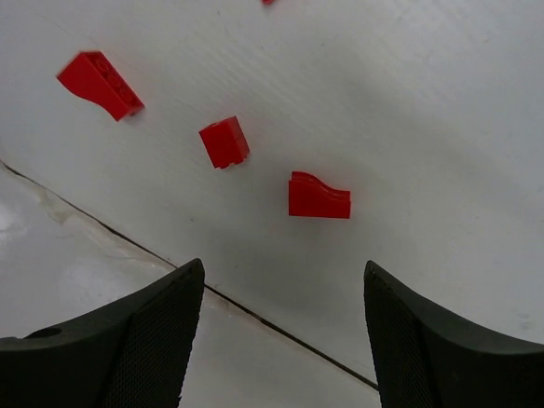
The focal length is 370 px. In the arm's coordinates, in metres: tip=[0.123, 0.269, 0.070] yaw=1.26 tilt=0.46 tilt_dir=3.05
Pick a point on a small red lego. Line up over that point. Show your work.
Small red lego: pixel (224, 140)
Where the gripper would land: (299, 211)
Offset right in the image ≈ -0.035 m
Offset up in the image ≈ 0.042 m
Image right, in the arm's axes = (cos(yaw), sin(yaw)) = (cos(1.26), sin(1.26)) = (0.306, 0.952)
Image up, in the arm's axes = (-sin(yaw), cos(yaw)) = (-0.952, 0.306)
Move = offset right * image right + offset up * image up = -0.035 * (0.306, 0.952) + 0.042 * (-0.952, 0.306) = (-0.051, -0.020) m
Goal = tip + move = (0.123, 0.269) + (-0.051, -0.020) = (0.072, 0.249) m
Length of the move = sqrt((-0.051)^2 + (-0.020)^2) = 0.055 m
Lined up before moving (within 0.02 m)? 0.055 >= 0.02, so no
